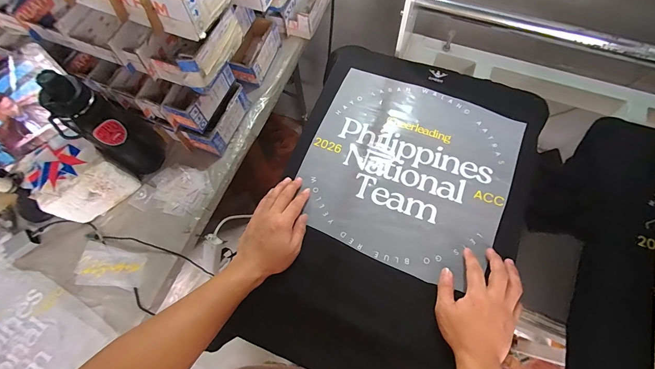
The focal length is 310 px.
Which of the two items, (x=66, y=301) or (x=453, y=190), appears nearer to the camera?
(x=453, y=190)

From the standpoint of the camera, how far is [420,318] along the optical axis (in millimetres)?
453

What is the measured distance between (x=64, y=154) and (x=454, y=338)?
76.8 centimetres

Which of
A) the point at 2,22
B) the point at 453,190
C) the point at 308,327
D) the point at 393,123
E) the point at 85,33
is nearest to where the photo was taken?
the point at 308,327

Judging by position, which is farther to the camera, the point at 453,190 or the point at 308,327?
the point at 453,190

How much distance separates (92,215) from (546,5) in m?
1.17

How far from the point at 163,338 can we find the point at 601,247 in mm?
693

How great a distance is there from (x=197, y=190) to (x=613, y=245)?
80.0cm

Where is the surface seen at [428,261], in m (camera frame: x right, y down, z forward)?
(0.159, 0.120, 0.480)

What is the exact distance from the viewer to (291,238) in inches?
18.21

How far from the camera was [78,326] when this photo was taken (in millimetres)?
598

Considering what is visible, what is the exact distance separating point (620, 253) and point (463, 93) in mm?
375

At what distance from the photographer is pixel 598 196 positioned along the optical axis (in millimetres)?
557

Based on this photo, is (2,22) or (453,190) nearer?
(453,190)

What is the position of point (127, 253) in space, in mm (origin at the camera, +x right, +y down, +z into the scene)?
(-424, 146, 644)

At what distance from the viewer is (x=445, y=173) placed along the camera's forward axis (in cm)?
53.5

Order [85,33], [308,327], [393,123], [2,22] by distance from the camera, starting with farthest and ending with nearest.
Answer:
[2,22] → [85,33] → [393,123] → [308,327]

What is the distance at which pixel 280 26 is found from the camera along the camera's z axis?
824mm

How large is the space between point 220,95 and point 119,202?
33.1 centimetres

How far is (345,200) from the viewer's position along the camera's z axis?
1.726 feet

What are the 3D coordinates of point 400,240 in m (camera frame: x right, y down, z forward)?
(0.118, 0.090, 0.495)

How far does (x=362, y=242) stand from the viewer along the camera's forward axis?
0.50 metres

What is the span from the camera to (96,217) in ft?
2.22
